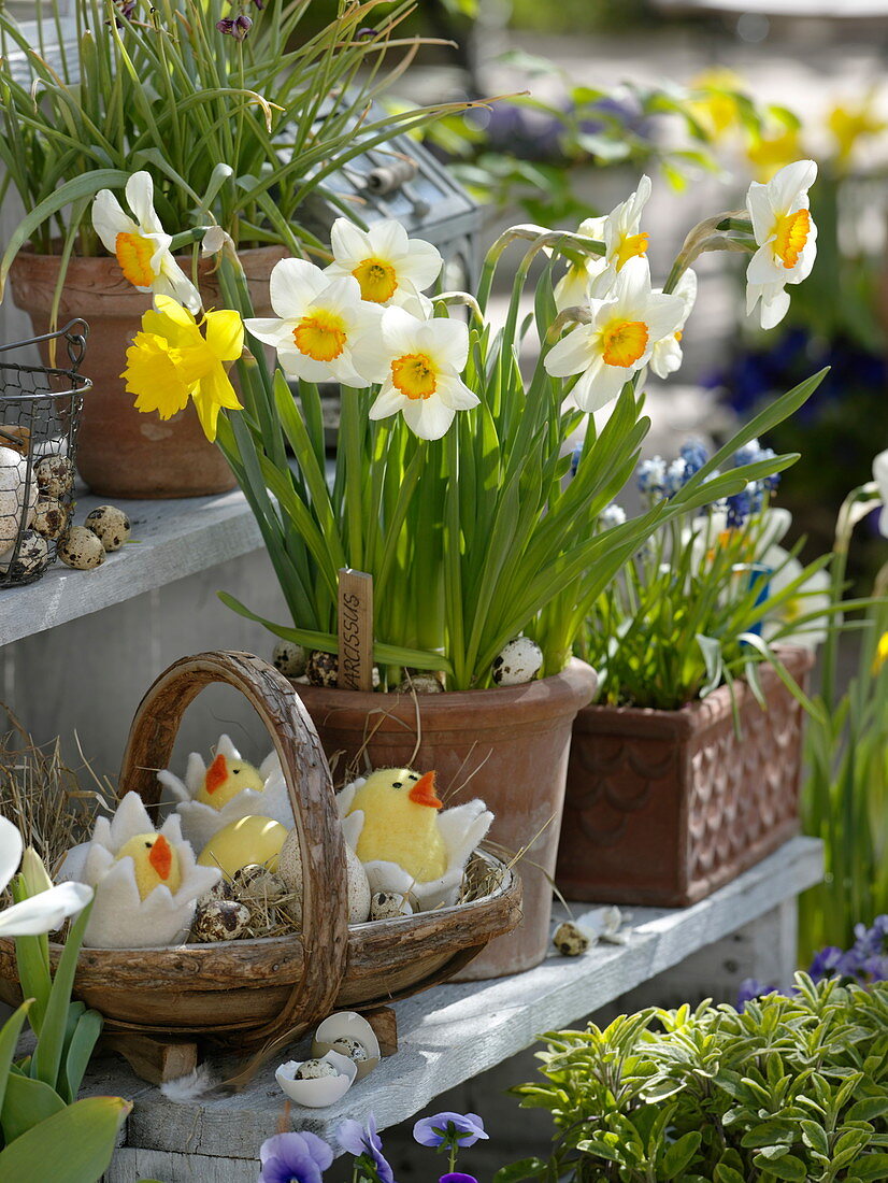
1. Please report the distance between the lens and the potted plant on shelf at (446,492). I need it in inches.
66.7 inches
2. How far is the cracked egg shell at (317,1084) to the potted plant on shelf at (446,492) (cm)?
42.2 centimetres
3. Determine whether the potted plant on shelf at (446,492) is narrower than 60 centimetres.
yes
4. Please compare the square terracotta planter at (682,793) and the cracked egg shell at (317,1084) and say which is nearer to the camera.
the cracked egg shell
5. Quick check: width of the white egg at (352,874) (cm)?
4.5 centimetres
